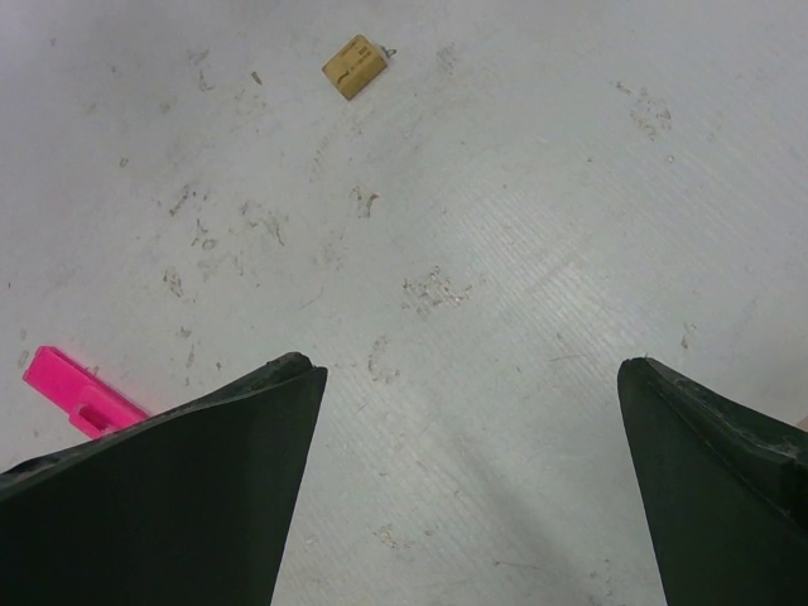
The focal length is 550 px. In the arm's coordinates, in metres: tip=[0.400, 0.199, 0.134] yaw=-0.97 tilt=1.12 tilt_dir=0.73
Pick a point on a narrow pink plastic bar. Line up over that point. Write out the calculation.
Narrow pink plastic bar: pixel (101, 410)
Going straight down, the gripper lands at: (536, 397)
Offset right in the image ~ -0.255 m
Offset up in the image ~ -0.006 m
Image right, in the arm's axes = (cos(yaw), sin(yaw)) = (cos(-0.97), sin(-0.97)) = (0.565, -0.825)
Image up, in the arm's axes = (-sin(yaw), cos(yaw)) = (0.825, 0.565)
Move = offset right * image right + offset up * image up = -0.255 * (0.565, -0.825) + (-0.006) * (0.825, 0.565) = (-0.149, 0.207) m
New position = tip + move = (0.400, 0.199) + (-0.149, 0.207) = (0.251, 0.406) m
Distance to move = sqrt((-0.149)**2 + 0.207**2) = 0.255 m
Lined up before the move (within 0.02 m)? 0.255 >= 0.02, so no
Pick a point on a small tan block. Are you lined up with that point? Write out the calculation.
Small tan block: pixel (357, 63)
Going straight down, the gripper lands at: (536, 397)
Offset right in the image ~ -0.098 m
Offset up in the image ~ 0.192 m
Image right, in the arm's axes = (cos(yaw), sin(yaw)) = (cos(-0.97), sin(-0.97)) = (0.565, -0.825)
Image up, in the arm's axes = (-sin(yaw), cos(yaw)) = (0.825, 0.565)
Move = offset right * image right + offset up * image up = -0.098 * (0.565, -0.825) + 0.192 * (0.825, 0.565) = (0.103, 0.189) m
New position = tip + move = (0.400, 0.199) + (0.103, 0.189) = (0.503, 0.388) m
Distance to move = sqrt(0.103**2 + 0.189**2) = 0.215 m
Lined up (within 0.02 m)? 0.215 >= 0.02, so no
